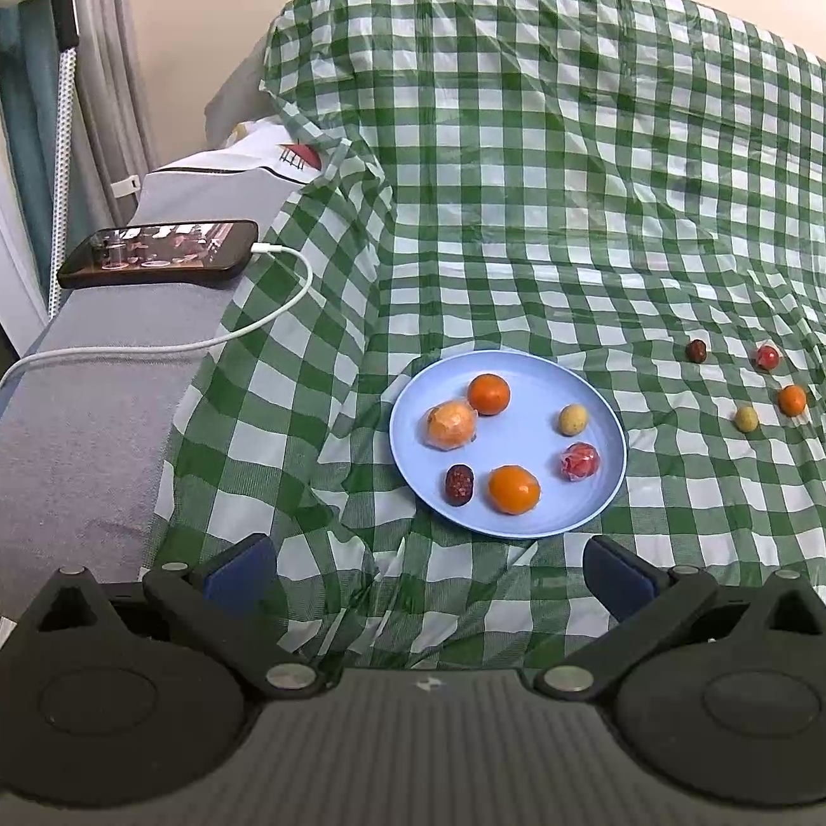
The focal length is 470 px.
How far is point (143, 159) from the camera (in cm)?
73.7
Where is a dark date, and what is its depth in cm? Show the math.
Pixel: (459, 486)
Edge pixels: (459, 464), (459, 505)
Span in pixels = 505 − 464 = 41 px
Real span ≈ 3.2 cm
Depth = focal length × real span ÷ span in pixels = 470 × 3.2 ÷ 41 = 36.7 cm
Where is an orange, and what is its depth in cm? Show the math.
Pixel: (515, 492)
Edge pixels: (488, 490), (540, 490)
Span in pixels = 540 − 488 = 52 px
Real span ≈ 4.0 cm
Depth = focal length × real span ÷ span in pixels = 470 × 4.0 ÷ 52 = 36.2 cm
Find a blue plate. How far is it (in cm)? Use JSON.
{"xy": [522, 437], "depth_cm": 41.1}
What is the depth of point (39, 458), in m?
0.185
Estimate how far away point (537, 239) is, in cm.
63.0
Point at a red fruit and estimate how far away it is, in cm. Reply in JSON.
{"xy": [765, 359], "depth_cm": 48.4}
